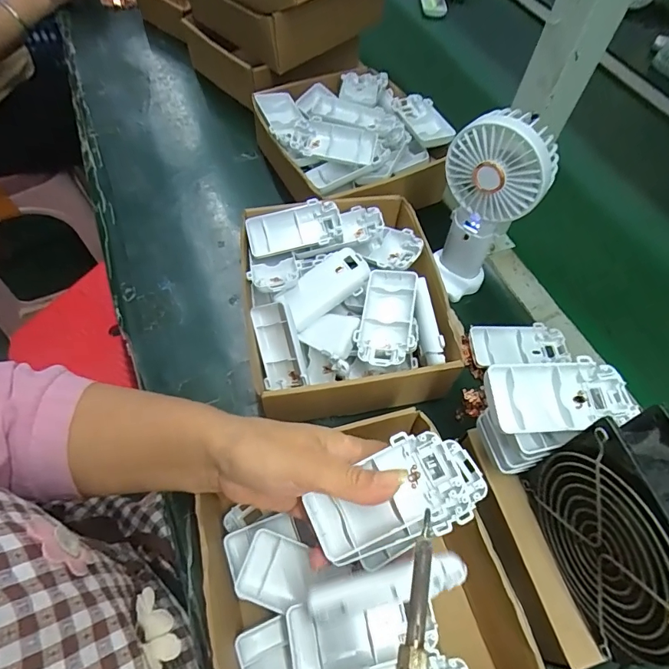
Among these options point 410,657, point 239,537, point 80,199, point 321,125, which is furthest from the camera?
point 80,199

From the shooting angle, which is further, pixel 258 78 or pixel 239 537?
pixel 258 78

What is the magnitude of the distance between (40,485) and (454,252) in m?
0.41

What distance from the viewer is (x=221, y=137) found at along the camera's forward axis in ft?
2.04

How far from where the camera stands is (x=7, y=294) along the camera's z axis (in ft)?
3.65

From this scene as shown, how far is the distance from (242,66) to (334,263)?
364mm

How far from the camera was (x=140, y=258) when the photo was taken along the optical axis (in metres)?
0.50

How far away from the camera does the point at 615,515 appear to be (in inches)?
9.77

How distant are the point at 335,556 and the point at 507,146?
325 millimetres

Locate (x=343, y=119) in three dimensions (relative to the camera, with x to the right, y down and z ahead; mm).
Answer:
(10, -250, 515)

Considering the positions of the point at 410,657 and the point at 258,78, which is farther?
the point at 258,78

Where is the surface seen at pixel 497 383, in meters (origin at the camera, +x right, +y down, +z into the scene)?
(0.106, 0.032, 0.289)

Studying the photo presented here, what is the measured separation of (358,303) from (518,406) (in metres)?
0.19

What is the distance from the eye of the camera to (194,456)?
11.14 inches

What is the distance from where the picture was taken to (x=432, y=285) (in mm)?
423

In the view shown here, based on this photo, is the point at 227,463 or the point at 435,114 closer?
the point at 227,463

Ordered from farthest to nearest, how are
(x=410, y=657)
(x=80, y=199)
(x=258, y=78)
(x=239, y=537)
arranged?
(x=80, y=199) > (x=258, y=78) > (x=239, y=537) > (x=410, y=657)

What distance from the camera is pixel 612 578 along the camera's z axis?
25.6cm

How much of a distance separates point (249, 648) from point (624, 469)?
26.4 cm

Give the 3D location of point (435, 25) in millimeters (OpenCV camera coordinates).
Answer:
(210, -643, 922)

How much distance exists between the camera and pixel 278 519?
333 millimetres

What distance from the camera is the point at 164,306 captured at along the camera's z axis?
0.47 m

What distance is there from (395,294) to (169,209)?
31.3 centimetres
